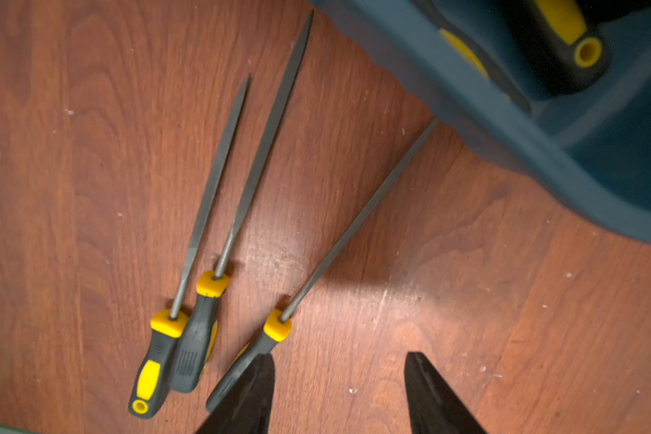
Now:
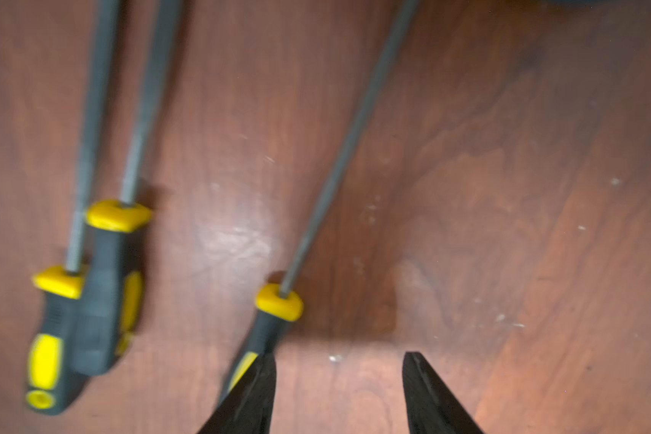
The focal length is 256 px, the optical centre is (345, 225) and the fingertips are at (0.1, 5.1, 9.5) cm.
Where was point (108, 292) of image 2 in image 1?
[201, 336]
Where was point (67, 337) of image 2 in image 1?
[165, 363]
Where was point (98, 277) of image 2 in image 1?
[195, 325]
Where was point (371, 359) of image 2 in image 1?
[380, 393]
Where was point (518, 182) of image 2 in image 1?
[495, 272]
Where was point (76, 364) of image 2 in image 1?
[172, 384]
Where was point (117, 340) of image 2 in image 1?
[201, 369]
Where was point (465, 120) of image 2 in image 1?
[455, 229]
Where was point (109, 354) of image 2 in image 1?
[195, 378]
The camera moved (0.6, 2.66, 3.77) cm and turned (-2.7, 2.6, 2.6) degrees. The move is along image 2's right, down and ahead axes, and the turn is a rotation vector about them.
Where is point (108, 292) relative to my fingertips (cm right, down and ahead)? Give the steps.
Same point in image 1: (201, 336)
Lens distortion: small
Without the rotation = (201, 336) rotated by (2.7, -2.6, -2.6) degrees = (193, 331)
Disparity in x = 193 - 108 = 85 px
Pixels from centre = 193 - 345 = -152 px
Depth = (focal length * move right - pixels from centre * move ahead) / disparity = (256 * 0.6 - (-152) * 3.77) / 85 = (153.6 - (-573.04)) / 85 = 726.64 / 85 = 8.5 cm
Right of the camera = (x - centre x) * depth / focal length = (108 - 345) * 8.5 / 256 = -7.9 cm
Down from the camera = (y - centre y) * depth / focal length = (292 - 225) * 8.5 / 256 = 2.2 cm
Offset = (right, down, depth) - fingertips = (-7.9, 2.2, 8.5) - (0.1, 5.1, 9.5) = (-8.0, -2.9, -1.0) cm
Is that point where the fingertips would close? no
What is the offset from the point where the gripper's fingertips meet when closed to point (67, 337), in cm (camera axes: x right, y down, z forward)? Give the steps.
Same point in image 1: (165, 363)
Lens distortion: small
Without the rotation = (165, 363) rotated by (2.7, -2.6, -2.6) degrees = (158, 360)
Disparity in x = 158 - 67 = 91 px
Pixels from centre = 158 - 345 = -187 px
Depth = (focal length * move right - pixels from centre * move ahead) / disparity = (256 * 0.6 - (-187) * 3.77) / 91 = (153.6 - (-704.99)) / 91 = 858.59 / 91 = 9.4 cm
Right of the camera ~ -10.3 cm
Down from the camera ~ 3.9 cm
Offset = (right, down, depth) - fingertips = (-10.3, 3.9, 9.4) - (0.1, 5.1, 9.5) = (-10.4, -1.2, -0.1) cm
Is that point where the fingertips would close? no
